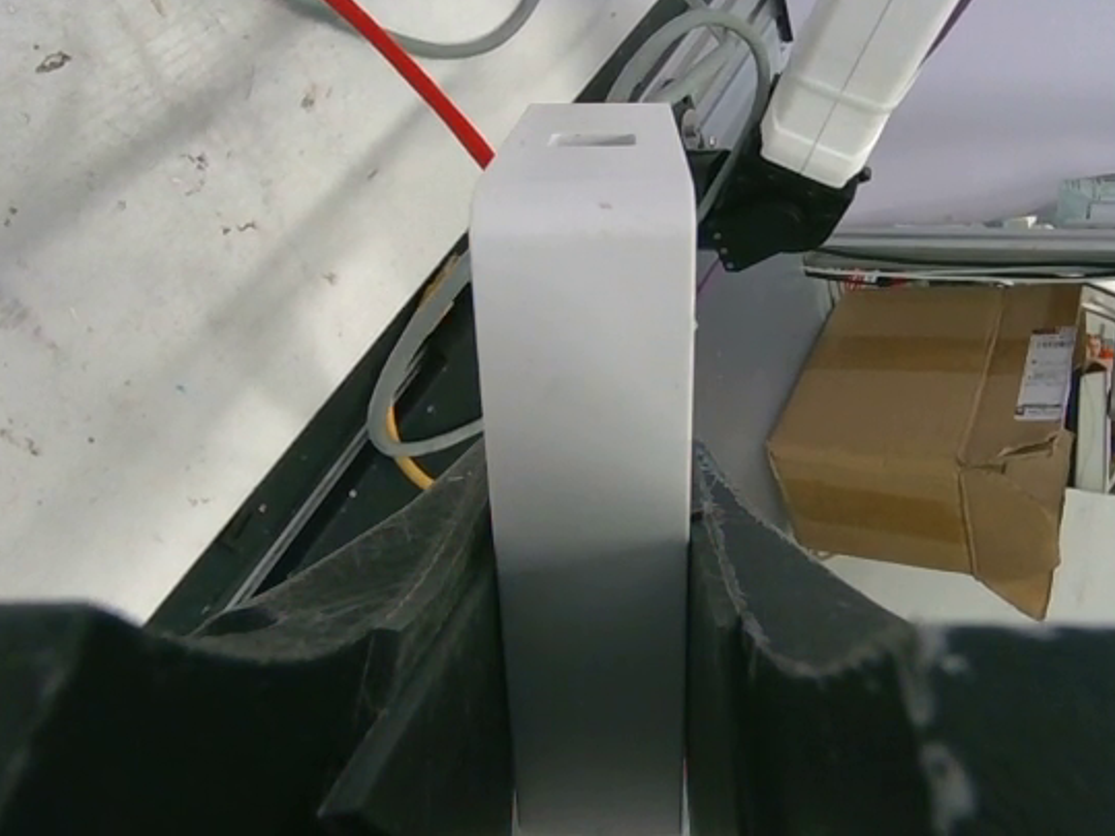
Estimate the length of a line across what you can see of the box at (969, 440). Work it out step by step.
True size ≈ 25.2 cm
Endpoints: (782, 415), (1071, 454)
Apparent size = √((1071 - 782)² + (454 - 415)²) = 292 px
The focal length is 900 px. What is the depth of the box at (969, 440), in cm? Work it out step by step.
Distance from the camera = focal length × true size / apparent size = 900 × 25.2 / 292 = 77.7 cm
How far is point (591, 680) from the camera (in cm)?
11.0
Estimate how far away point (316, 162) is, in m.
0.356
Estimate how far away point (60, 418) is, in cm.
27.6
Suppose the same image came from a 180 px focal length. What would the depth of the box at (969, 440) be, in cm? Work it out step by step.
Distance from the camera = focal length × true size / apparent size = 180 × 25.2 / 292 = 15.5 cm
